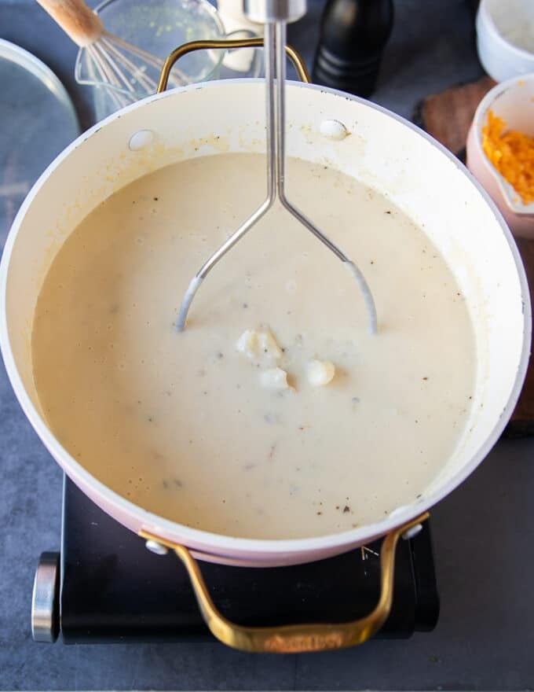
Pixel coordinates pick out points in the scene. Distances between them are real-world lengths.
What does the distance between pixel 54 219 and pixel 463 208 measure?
38 cm

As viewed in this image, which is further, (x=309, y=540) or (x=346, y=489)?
(x=346, y=489)

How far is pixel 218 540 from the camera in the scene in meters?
0.45

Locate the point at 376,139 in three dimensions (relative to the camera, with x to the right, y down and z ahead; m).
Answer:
(0.11, -0.20, 0.69)

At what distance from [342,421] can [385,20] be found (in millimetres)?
483

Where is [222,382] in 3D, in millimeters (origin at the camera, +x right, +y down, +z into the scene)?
(-40, 33, 633)

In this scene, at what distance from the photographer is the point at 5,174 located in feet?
2.80

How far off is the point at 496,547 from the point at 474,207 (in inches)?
13.6

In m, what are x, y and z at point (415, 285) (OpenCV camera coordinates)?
(0.15, -0.06, 0.69)

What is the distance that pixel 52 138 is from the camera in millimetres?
862

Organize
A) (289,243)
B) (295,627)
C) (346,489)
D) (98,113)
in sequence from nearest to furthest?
(295,627) → (346,489) → (289,243) → (98,113)

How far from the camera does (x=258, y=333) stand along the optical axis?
0.64 m

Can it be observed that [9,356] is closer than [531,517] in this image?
Yes

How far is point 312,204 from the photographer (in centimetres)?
73

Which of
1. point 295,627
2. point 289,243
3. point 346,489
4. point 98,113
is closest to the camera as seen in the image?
point 295,627

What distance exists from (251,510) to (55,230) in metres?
0.32

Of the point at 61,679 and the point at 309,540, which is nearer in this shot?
the point at 309,540

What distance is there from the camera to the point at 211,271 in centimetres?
69

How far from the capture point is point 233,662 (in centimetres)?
67

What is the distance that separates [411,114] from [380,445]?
1.58ft

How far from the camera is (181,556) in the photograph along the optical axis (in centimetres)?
48

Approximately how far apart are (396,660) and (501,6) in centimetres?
77

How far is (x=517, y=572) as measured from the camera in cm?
72
